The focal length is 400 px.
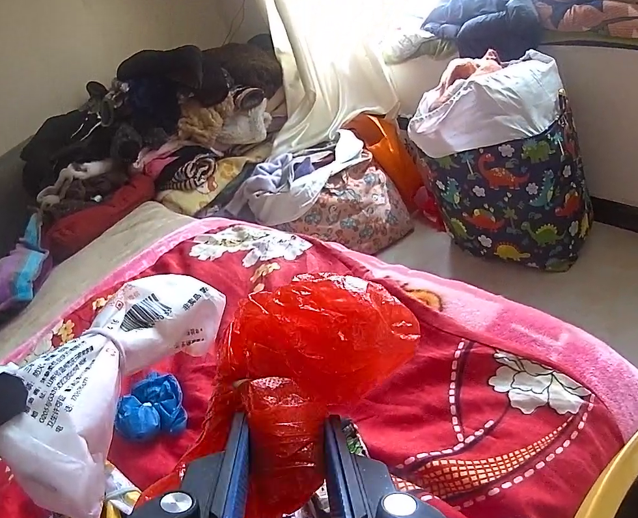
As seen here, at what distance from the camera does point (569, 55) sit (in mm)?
993

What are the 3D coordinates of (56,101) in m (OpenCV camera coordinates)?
(-1.508, -1.024, 1.876)

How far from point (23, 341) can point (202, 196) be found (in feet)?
3.281

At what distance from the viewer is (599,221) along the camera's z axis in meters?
1.203

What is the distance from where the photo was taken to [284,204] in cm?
138.6

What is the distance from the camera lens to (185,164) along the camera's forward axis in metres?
1.654

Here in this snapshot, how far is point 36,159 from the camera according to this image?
147.5 cm

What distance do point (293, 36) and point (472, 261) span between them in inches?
46.67

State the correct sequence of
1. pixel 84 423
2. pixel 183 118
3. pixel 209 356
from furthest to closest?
pixel 183 118 → pixel 209 356 → pixel 84 423

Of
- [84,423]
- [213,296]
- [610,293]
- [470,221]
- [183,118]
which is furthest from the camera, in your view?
[183,118]

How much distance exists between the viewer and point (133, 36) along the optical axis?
2051mm

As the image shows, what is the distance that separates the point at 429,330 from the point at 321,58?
1610mm

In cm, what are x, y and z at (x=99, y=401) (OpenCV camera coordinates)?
(-9.7, 6.0, 14.8)

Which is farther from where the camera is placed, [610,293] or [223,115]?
[223,115]

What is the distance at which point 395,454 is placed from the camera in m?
0.232

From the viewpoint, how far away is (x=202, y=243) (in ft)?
2.309

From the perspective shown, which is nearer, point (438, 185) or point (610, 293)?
point (610, 293)

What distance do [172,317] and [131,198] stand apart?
151.6cm

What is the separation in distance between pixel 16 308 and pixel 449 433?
1.270m

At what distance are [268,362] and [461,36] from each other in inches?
60.24

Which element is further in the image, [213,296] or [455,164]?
[455,164]

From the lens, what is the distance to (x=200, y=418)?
314 millimetres

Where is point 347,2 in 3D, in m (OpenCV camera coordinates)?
(0.147, -1.136, 1.485)
